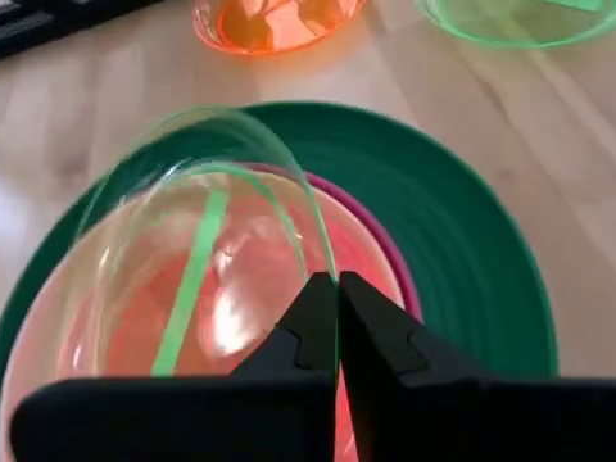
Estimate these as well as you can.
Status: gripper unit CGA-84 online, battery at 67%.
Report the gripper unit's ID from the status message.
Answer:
CGA-84
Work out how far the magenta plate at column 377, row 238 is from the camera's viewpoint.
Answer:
The depth is 18 cm.
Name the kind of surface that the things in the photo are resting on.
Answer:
A light, wood-look surface
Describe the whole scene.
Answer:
A black gripper is at the bottom of the view, with a see-through green item by its jaws. Behind it, round pink and reddish dishes are stacked on a dark green plate. A see-through orange item and another see-through green one are near the top edge, on a light, wood-look surface.
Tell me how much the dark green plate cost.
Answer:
Can't tell from the photo
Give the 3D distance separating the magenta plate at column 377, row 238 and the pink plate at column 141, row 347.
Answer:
Straight line: 12 cm.
